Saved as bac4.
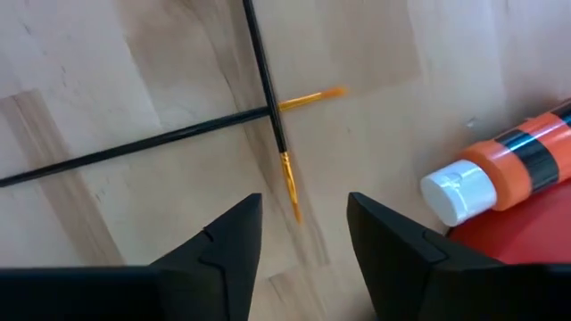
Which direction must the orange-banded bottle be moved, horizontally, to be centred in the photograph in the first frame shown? Left.
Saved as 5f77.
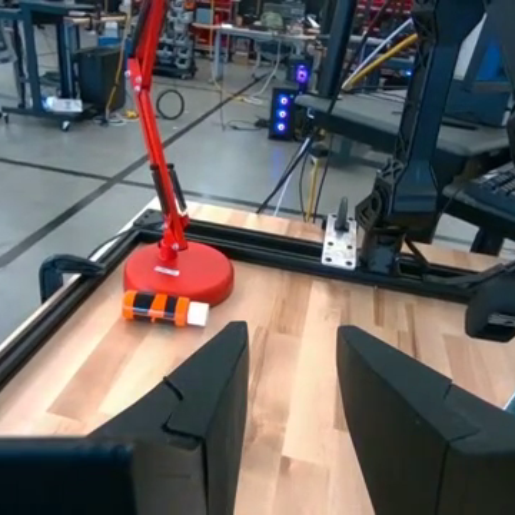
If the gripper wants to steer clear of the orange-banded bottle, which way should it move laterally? Right.
